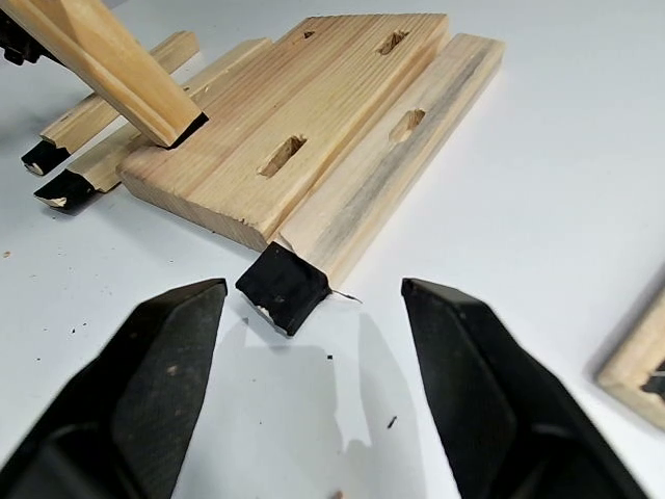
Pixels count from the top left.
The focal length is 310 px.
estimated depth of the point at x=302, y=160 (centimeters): 17.1
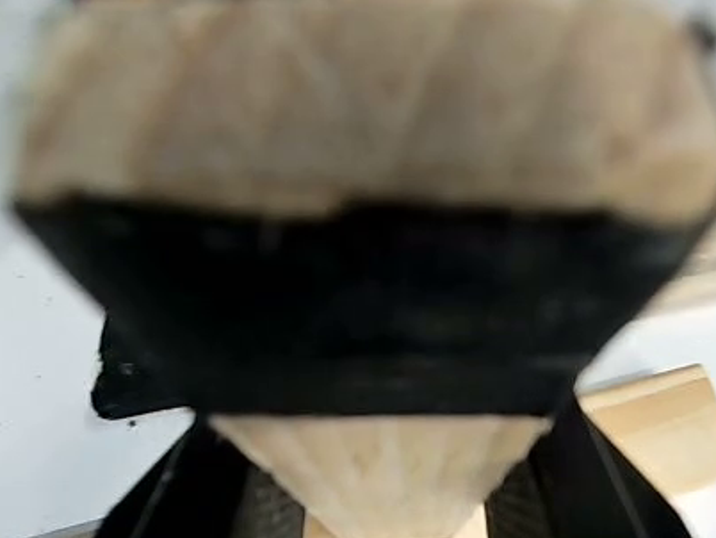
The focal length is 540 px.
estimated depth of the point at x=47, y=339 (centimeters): 17.6
